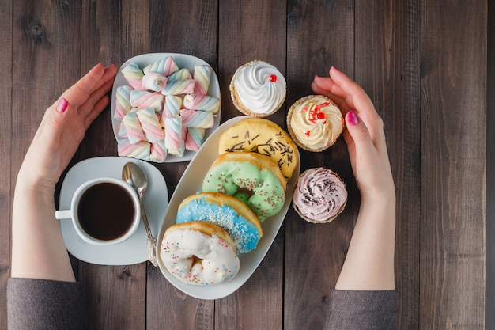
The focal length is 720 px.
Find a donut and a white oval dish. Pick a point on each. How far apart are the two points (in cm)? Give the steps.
Donut: pixel (224, 218), depth ≈ 85.1 cm
White oval dish: pixel (196, 185), depth ≈ 92.2 cm
Gap across the image ≈ 5.2 cm
Depth gap = 92.2 - 85.1 = 7.1 cm
Total distance = √(gap across the image² + depth gap²) = √(5.2² + 7.1²) = 8.8 cm
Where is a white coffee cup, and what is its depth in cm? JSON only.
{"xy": [103, 211], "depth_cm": 89.6}
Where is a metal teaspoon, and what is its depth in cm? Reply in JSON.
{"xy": [141, 189], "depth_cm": 91.1}
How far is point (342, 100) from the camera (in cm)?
93.1
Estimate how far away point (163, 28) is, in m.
0.947
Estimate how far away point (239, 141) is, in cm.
88.2
